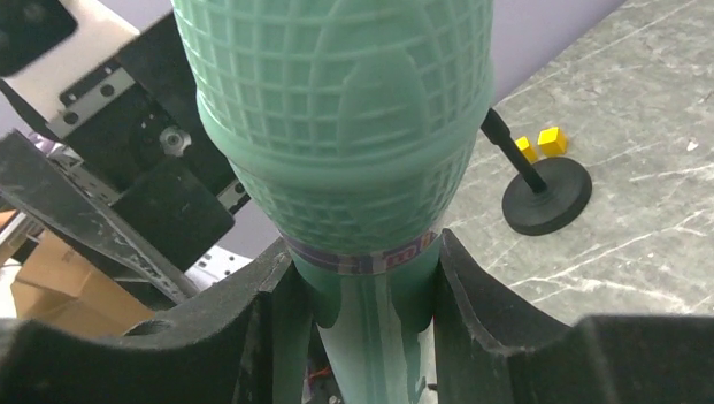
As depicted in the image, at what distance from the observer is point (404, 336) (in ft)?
0.409

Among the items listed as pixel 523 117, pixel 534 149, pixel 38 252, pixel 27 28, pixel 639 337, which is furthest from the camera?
pixel 38 252

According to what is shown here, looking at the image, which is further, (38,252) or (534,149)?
(38,252)

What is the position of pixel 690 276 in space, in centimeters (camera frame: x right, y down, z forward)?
(28.8, 6.5, 41.2)

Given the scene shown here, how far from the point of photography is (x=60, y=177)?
215mm

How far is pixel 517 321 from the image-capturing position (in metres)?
0.075

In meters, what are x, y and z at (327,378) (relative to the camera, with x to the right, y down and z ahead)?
(-0.035, 0.215, 0.631)

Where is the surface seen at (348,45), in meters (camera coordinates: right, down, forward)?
(-0.001, -0.021, 0.065)

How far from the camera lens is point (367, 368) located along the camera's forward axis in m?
0.133

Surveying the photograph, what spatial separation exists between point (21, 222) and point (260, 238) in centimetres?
41.6

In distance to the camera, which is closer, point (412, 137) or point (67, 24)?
point (412, 137)

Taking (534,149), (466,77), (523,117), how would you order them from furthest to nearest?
(523,117) > (534,149) > (466,77)

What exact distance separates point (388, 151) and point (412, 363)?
0.079m

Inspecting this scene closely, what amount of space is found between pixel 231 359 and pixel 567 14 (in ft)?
2.801

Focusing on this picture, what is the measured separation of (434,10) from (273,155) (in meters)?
0.033

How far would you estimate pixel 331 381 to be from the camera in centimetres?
62.8

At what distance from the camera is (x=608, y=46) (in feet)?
2.252

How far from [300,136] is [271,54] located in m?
0.013

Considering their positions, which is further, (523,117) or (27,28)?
(523,117)

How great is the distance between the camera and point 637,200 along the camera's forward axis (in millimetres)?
494

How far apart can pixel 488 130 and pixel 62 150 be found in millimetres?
400

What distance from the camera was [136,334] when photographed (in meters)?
0.070

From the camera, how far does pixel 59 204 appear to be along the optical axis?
214 mm
